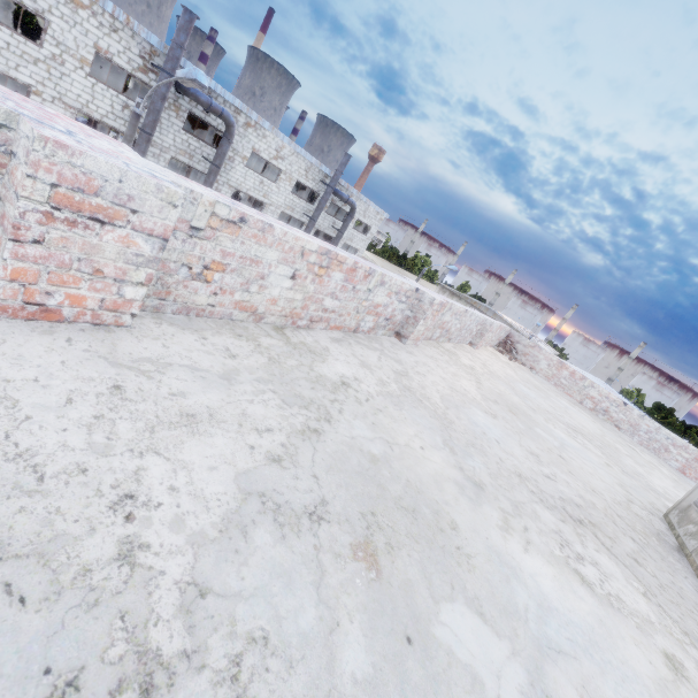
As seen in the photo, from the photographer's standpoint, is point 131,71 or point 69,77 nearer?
point 69,77

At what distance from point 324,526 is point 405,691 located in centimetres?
59

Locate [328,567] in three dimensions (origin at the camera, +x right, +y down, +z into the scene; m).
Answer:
(-0.08, 0.83, 1.41)

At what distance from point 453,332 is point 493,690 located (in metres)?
6.74

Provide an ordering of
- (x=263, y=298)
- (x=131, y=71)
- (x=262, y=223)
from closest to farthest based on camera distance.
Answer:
(x=262, y=223), (x=263, y=298), (x=131, y=71)

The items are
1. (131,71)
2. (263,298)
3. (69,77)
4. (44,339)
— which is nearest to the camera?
(44,339)

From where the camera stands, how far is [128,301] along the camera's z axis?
1.92 metres

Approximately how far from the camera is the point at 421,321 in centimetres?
528

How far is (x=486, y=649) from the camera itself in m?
1.49

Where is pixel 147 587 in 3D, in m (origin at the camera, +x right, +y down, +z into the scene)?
(-0.56, 0.67, 1.03)

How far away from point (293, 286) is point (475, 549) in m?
2.28

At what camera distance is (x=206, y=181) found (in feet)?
69.4

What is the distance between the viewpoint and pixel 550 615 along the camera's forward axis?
189 cm

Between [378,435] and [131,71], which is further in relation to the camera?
[131,71]

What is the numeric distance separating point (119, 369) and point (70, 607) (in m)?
1.04

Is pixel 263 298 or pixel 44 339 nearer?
pixel 44 339

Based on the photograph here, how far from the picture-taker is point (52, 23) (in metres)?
14.2

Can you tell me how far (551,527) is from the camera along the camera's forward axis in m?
2.80

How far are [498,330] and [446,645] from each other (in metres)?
10.8

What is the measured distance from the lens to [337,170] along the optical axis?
91.3 feet

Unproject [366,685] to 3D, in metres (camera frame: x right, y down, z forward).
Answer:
(0.05, 1.02, 1.13)

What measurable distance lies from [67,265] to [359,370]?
7.65ft

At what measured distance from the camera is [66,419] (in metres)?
1.33
